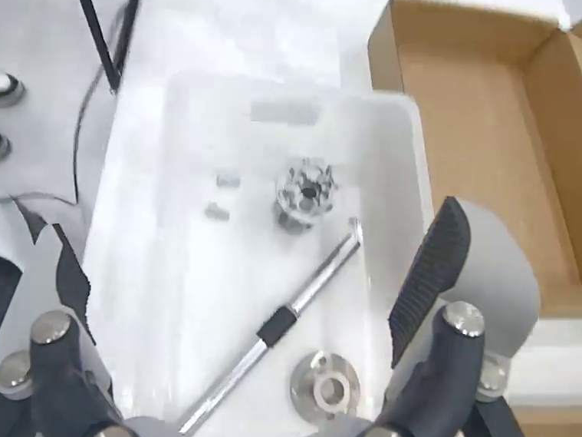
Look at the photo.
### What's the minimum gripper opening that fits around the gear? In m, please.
about 0.047 meters

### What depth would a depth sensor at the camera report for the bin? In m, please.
about 0.308 meters

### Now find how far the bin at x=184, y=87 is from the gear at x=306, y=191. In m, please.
about 0.132 meters

